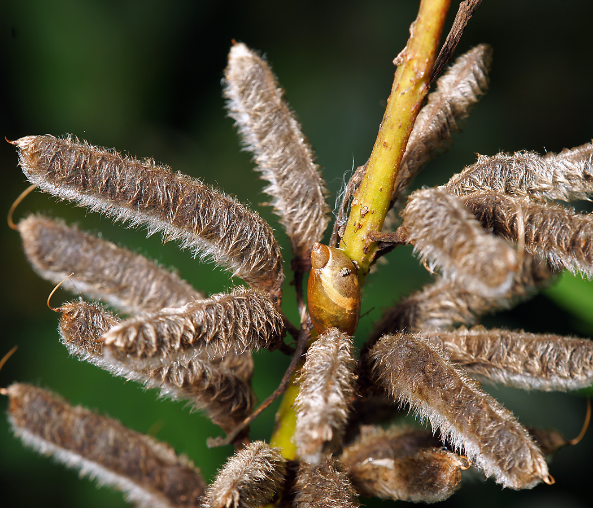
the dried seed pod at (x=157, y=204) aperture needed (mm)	8
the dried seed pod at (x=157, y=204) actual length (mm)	40
